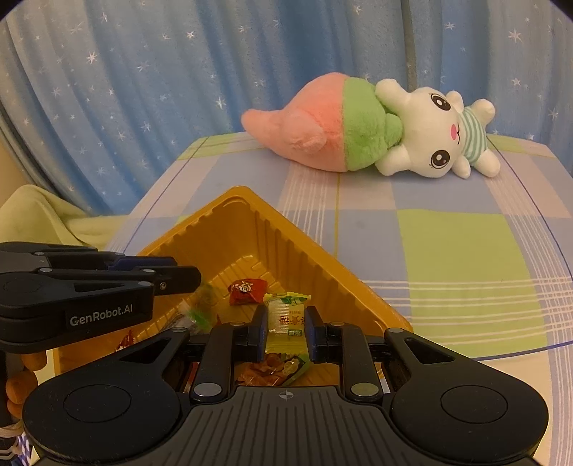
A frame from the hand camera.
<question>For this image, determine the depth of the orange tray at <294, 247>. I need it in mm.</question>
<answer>203 mm</answer>
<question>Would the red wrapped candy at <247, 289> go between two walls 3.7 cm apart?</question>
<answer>yes</answer>
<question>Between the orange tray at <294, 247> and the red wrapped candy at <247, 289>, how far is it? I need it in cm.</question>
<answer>6.7 cm</answer>
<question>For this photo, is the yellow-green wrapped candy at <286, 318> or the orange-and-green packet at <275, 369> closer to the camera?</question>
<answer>the yellow-green wrapped candy</answer>
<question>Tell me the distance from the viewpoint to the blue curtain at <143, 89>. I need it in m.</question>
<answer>0.517 m</answer>
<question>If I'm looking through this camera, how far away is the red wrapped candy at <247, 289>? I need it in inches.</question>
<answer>9.4 in</answer>
